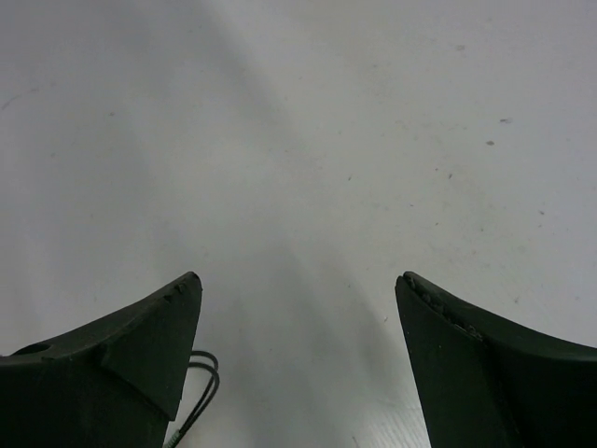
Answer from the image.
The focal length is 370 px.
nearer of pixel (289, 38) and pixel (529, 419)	pixel (529, 419)
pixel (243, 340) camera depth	10.5 inches
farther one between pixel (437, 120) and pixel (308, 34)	pixel (308, 34)
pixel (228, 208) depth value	12.2 inches
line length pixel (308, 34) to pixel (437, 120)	6.5 inches
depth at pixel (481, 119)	12.5 inches
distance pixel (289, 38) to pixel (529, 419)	15.3 inches
